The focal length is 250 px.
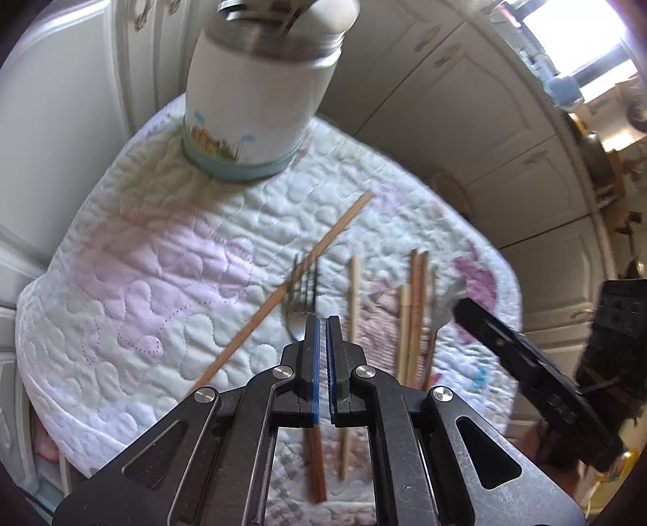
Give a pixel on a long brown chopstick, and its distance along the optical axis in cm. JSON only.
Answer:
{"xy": [280, 294], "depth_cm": 17.8}

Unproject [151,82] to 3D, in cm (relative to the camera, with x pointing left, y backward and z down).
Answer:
(29.7, -27.2, -32.0)

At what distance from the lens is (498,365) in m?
0.275

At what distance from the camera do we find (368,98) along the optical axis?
2.139ft

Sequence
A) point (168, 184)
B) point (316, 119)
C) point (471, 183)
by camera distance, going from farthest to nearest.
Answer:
1. point (471, 183)
2. point (316, 119)
3. point (168, 184)

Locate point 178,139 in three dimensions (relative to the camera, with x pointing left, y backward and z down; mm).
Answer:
(123, -172, -109)

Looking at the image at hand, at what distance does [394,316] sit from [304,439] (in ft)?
0.428

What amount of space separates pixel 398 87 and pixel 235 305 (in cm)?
75.6

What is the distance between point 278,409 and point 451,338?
0.241m

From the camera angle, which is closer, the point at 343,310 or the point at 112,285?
the point at 112,285

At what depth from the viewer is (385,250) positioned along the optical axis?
229 mm

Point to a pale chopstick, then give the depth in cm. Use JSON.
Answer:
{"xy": [354, 300], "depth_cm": 20.1}

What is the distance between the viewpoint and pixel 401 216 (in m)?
0.249

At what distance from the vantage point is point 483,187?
31.08 inches

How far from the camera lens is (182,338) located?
0.465 ft

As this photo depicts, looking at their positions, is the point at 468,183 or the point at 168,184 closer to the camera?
the point at 168,184

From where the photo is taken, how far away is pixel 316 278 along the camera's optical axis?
19.3cm

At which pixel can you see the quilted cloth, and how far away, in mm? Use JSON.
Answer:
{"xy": [162, 251], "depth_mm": 149}

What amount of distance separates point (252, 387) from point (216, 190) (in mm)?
155

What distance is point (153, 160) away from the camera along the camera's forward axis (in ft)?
0.521
